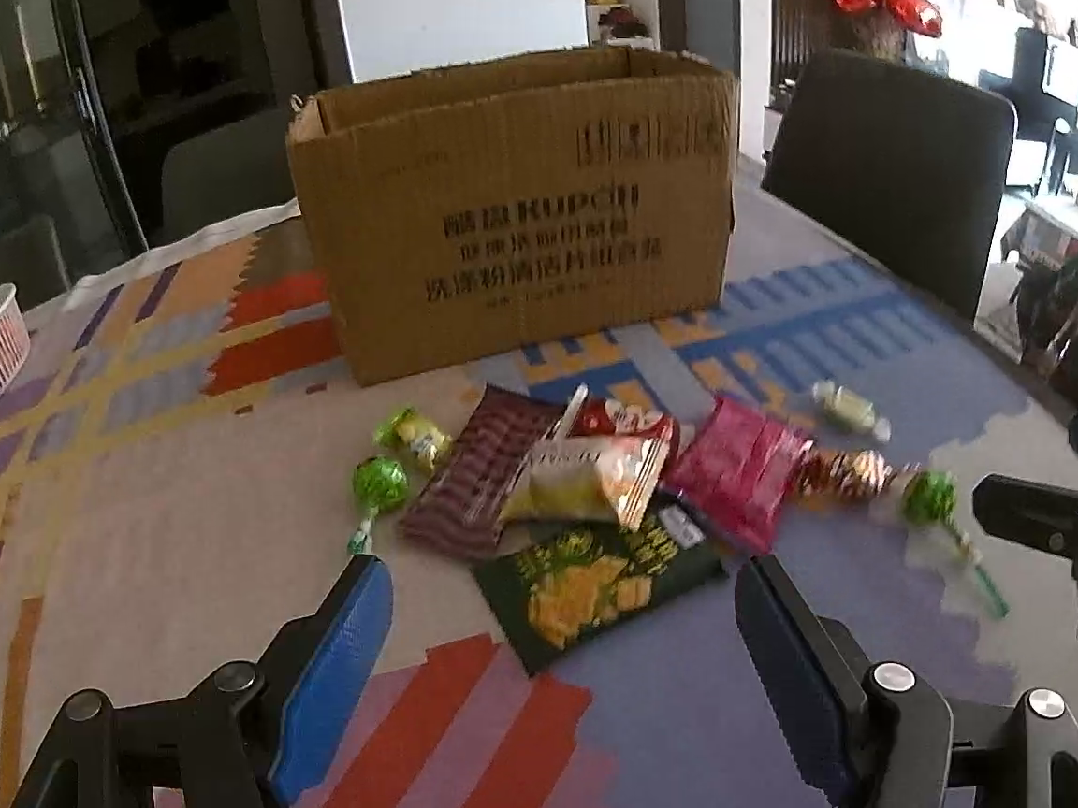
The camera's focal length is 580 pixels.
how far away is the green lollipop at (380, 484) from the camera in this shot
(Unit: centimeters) The green lollipop at (380, 484) has a depth from the camera of 24.1 centimeters.
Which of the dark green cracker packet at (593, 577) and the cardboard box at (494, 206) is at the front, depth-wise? Of the dark green cracker packet at (593, 577) and the cardboard box at (494, 206), the camera is closer to the dark green cracker packet.
